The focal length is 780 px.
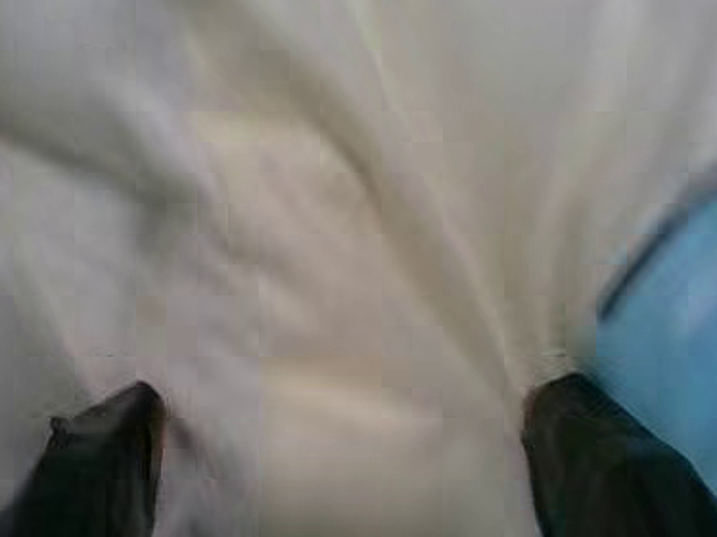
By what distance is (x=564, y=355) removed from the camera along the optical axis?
0.10m

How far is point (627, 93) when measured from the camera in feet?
0.36

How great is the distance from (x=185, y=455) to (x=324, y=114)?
0.05 metres

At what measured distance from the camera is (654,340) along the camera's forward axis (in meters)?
0.10

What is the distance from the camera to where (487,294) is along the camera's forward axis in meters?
0.10

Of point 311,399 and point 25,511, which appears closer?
point 25,511

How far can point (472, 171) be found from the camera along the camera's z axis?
107 mm

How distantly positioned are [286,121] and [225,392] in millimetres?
36

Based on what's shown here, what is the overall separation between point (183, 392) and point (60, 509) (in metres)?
0.03

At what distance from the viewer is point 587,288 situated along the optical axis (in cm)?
10.9

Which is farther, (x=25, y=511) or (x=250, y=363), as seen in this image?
(x=250, y=363)

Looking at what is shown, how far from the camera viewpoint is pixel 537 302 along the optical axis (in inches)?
4.17

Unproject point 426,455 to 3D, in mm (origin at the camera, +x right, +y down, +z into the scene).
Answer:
(9, 24, 102)

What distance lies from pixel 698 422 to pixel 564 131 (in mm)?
41

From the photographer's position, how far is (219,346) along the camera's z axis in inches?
4.03

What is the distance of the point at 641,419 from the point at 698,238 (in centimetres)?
2.4

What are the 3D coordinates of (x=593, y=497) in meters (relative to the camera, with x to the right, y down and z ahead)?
(0.025, 0.024, 0.084)

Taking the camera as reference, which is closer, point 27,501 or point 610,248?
point 27,501

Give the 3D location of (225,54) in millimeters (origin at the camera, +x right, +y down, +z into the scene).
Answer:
(-16, -26, 95)

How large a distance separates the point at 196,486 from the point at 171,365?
0.058ft

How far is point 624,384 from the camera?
0.10m
